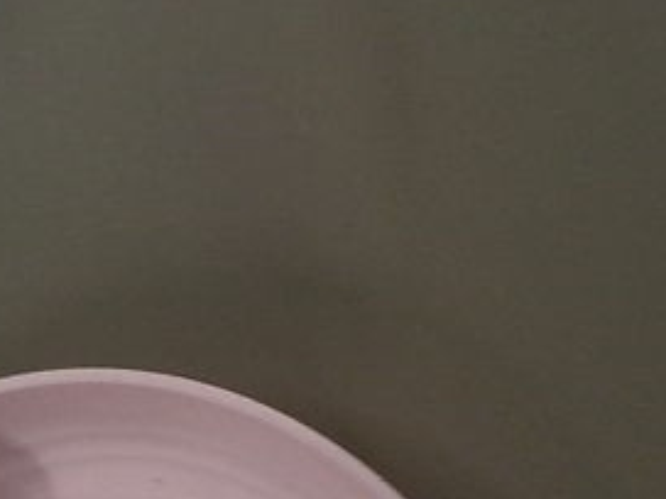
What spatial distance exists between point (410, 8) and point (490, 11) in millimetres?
18

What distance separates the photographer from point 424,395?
0.253 meters

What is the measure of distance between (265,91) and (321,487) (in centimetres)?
9.3

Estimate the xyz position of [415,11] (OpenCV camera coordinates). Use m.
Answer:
(0.019, -0.055, 0.263)

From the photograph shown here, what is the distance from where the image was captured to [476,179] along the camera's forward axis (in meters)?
0.256

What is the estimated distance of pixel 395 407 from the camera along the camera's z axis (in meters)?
0.254

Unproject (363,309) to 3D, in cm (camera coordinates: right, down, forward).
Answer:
(0.7, 1.3, 25.8)

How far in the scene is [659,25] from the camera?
0.825 feet

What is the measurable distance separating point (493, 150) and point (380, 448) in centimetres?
7.1

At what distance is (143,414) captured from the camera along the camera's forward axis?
0.804 feet

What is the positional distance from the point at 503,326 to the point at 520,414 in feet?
0.062

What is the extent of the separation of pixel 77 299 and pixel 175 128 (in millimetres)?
48

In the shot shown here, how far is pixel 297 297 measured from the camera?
0.261m

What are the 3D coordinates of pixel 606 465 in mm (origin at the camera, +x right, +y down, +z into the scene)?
(56, 45, 245)

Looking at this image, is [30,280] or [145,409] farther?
[30,280]

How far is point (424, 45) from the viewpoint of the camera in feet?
0.858

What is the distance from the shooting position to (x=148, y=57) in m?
0.275

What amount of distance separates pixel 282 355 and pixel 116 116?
2.84 inches

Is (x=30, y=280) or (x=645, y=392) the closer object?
(x=645, y=392)

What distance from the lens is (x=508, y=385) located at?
0.250 meters

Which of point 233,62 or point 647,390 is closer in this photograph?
point 647,390
